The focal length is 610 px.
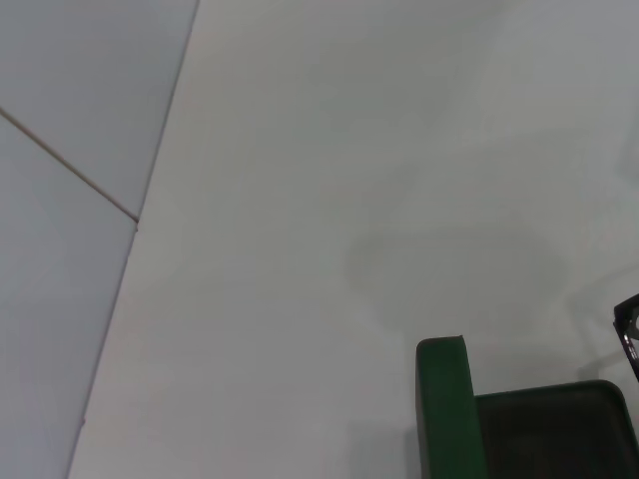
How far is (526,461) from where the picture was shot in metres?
0.252

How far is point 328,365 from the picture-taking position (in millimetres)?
319

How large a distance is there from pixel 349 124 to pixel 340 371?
168mm

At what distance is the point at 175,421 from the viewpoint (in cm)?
34.2

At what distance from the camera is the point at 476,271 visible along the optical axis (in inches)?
12.15

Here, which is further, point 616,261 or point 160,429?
point 160,429

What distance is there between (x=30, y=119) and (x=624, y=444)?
338 millimetres

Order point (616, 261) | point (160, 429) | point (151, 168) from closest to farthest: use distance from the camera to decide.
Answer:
1. point (616, 261)
2. point (160, 429)
3. point (151, 168)

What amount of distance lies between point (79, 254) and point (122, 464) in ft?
0.415

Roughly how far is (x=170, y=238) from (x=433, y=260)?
188 millimetres

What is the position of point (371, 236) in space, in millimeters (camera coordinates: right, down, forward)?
(34, -4, 347)

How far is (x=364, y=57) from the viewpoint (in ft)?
1.394

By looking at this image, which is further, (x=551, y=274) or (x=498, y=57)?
(x=498, y=57)

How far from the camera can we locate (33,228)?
34.4cm

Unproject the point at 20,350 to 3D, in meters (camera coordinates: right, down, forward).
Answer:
(-0.156, 0.058, 0.328)

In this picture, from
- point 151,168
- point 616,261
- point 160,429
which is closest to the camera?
point 616,261

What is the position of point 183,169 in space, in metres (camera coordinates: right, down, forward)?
(-0.095, -0.054, 0.448)

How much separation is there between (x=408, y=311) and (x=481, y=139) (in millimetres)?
111

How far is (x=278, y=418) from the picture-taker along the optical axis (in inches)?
12.44

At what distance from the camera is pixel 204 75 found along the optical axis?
0.496 m

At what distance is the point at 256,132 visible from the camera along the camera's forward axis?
1.427 feet

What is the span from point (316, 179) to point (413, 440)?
0.176 metres
